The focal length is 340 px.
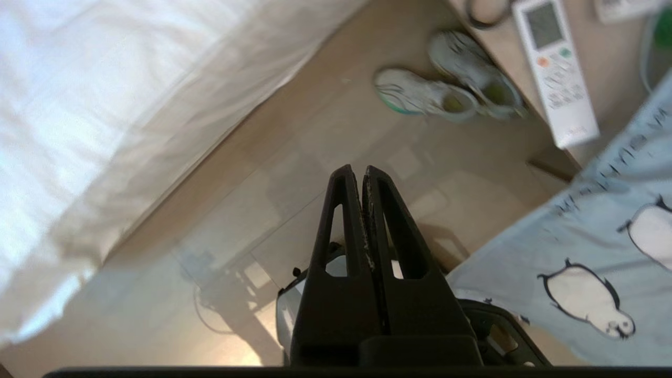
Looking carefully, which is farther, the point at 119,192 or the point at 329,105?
the point at 329,105

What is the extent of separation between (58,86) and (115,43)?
0.13m

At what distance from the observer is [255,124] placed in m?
1.10

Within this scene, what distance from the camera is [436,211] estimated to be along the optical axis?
1082mm

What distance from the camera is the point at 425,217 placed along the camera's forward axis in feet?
3.58

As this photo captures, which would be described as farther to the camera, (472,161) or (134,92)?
(472,161)

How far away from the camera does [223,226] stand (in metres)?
1.23

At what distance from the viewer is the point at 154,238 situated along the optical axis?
128.9cm

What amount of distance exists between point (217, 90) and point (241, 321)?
1048 millimetres

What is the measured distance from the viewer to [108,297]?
1411mm

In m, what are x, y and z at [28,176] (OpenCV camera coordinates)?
(-0.547, -0.021, 0.599)

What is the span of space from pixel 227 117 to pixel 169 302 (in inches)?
40.56

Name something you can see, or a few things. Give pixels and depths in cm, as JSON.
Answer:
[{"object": "penguin pillow", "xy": [593, 262], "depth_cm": 40.1}]

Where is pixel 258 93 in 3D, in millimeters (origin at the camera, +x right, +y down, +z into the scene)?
(-150, -186, 661)

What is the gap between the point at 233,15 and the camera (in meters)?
0.47

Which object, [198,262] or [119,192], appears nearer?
[119,192]

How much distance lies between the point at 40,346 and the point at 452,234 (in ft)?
6.29

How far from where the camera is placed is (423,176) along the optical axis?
41.54 inches
